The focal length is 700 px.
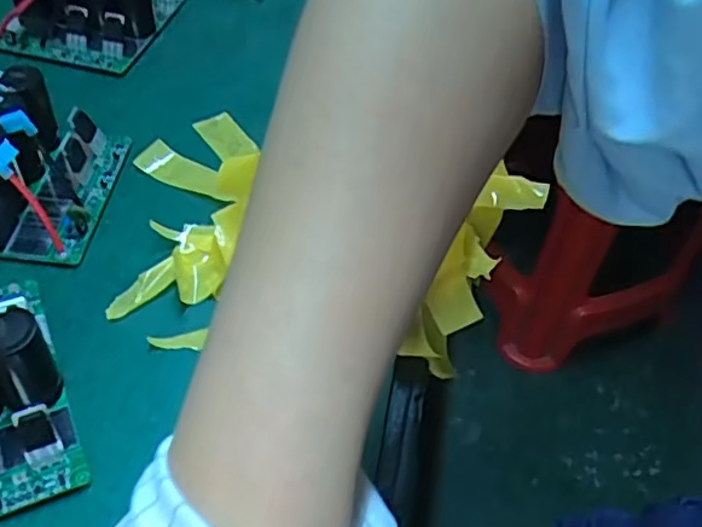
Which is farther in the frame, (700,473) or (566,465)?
(566,465)

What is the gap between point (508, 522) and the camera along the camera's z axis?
107.4 centimetres

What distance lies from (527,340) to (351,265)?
1.151 meters

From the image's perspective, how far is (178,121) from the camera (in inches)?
20.87

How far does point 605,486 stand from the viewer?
44.09 inches

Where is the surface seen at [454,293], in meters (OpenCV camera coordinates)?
(0.061, 0.018, 0.414)

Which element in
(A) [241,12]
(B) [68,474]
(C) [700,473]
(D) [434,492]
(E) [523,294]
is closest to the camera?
(B) [68,474]

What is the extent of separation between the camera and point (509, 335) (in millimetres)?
1274

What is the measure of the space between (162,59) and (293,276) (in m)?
0.460

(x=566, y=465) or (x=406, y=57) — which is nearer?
(x=406, y=57)

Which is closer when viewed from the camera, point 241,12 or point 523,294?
point 241,12

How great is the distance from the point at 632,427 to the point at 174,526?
119.0 centimetres

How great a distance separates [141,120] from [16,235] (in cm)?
15.1

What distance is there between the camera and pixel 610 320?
1.191 metres

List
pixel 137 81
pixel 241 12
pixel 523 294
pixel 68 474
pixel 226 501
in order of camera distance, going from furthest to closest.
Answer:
1. pixel 523 294
2. pixel 241 12
3. pixel 137 81
4. pixel 68 474
5. pixel 226 501

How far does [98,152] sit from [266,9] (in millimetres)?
241

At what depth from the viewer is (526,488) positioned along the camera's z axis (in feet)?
3.669

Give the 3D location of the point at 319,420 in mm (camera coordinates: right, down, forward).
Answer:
(-7, 36, 158)

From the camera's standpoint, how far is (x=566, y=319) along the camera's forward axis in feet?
3.998

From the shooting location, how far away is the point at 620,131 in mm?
187

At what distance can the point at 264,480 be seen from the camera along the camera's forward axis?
15.3 centimetres

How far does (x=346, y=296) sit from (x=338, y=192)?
0.025m

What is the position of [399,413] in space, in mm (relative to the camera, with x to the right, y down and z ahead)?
(26, 81, 371)
